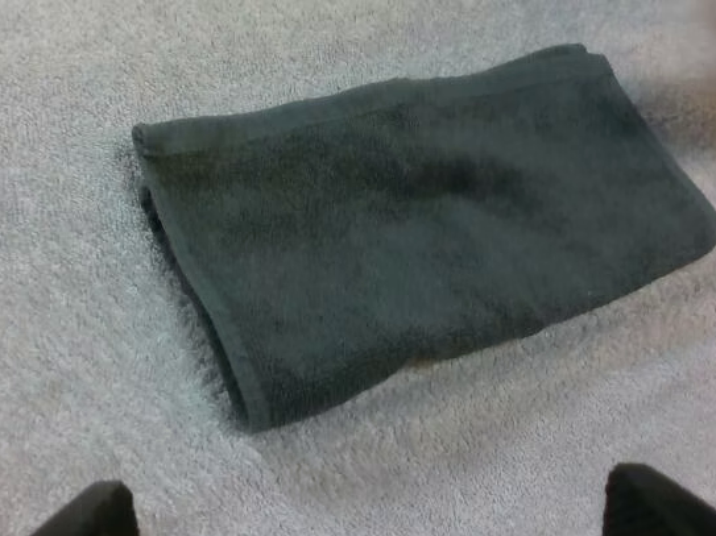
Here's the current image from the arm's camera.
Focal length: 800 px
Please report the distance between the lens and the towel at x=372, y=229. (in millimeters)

The camera is 385 millimeters from the towel at x=372, y=229.

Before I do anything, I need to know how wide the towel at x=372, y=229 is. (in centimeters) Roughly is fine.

roughly 14 centimeters

